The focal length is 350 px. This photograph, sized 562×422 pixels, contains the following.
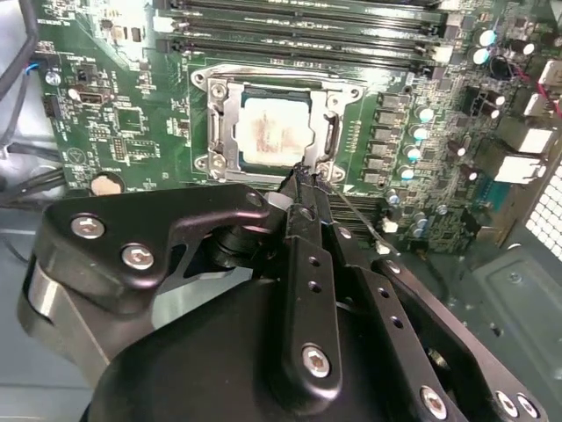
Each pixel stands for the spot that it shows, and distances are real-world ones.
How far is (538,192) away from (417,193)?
71 millimetres

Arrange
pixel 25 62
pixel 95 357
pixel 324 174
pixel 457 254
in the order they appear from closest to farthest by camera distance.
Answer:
1. pixel 95 357
2. pixel 25 62
3. pixel 324 174
4. pixel 457 254

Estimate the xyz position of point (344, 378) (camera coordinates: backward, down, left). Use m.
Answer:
(-0.069, 0.034, -0.013)

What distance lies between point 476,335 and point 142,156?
0.241m

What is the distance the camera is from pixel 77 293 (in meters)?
0.066

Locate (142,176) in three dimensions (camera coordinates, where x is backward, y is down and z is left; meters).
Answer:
(-0.241, -0.023, 0.095)

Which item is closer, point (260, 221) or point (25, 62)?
point (260, 221)

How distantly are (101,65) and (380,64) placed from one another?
16.3 cm

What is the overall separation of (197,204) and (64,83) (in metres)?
0.173

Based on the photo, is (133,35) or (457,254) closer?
(133,35)

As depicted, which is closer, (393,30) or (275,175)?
(393,30)

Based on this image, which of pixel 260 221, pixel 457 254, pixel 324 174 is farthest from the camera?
pixel 457 254

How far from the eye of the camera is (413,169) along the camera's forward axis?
238mm

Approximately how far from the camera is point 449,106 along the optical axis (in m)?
0.216

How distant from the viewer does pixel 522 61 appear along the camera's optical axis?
198 millimetres

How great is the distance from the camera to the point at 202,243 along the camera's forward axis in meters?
0.108

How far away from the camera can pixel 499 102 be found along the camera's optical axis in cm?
20.2

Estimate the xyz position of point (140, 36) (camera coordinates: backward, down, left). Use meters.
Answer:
(-0.194, -0.097, 0.078)

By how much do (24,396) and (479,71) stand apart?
38.3 cm

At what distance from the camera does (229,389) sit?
58mm

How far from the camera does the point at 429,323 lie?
99mm

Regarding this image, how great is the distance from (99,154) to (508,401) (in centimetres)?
24.5

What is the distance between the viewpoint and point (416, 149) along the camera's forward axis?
0.222m
